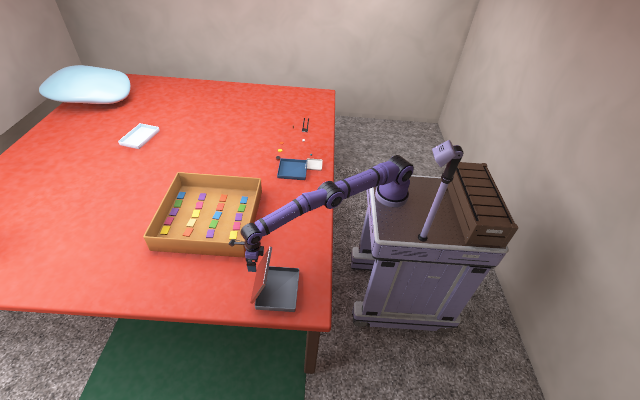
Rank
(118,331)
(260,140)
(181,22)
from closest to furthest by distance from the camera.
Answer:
(118,331) → (260,140) → (181,22)

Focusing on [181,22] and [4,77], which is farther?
[181,22]

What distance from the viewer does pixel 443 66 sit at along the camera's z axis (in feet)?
13.191

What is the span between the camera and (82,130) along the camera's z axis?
2699mm

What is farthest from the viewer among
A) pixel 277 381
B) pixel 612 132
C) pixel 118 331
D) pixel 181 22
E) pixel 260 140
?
pixel 181 22

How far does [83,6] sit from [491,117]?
433.6 centimetres

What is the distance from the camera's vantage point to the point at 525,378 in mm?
2255

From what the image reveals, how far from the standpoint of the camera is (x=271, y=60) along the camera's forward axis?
159.55 inches

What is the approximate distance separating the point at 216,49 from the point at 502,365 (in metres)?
4.073

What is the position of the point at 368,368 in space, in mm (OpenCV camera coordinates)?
(312, 1086, 2239)

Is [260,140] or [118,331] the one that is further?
[260,140]

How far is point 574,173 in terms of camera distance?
206.3cm

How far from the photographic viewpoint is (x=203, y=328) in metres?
2.351

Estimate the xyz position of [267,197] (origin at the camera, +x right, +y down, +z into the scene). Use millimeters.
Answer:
(-346, -16, 2288)

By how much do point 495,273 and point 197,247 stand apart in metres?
2.338

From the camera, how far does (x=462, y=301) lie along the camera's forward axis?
212.6cm

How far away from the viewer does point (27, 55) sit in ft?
10.070

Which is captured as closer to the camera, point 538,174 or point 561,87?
point 561,87

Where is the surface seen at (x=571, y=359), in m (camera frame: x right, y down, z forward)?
(1.434, 0.909, 1.981)

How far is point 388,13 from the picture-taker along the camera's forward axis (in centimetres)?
366.0

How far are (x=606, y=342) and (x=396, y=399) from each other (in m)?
1.158

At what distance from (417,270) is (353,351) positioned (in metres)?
0.775

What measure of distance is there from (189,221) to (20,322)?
1.416 m
